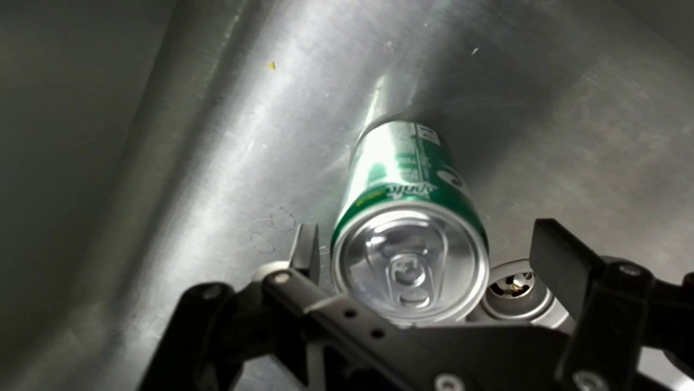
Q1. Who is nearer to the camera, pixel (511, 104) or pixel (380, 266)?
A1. Pixel (380, 266)

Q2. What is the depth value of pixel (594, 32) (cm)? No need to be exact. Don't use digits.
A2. Nineteen centimetres

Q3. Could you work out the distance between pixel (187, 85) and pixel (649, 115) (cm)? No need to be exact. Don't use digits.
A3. Twenty-four centimetres

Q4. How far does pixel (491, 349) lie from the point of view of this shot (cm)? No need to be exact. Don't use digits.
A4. Nine centimetres

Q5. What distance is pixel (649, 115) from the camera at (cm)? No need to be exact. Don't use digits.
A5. Twenty-one centimetres

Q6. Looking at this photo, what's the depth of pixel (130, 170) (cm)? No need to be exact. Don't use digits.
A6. Twenty-two centimetres

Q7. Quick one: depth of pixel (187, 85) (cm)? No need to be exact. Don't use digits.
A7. Twenty-one centimetres

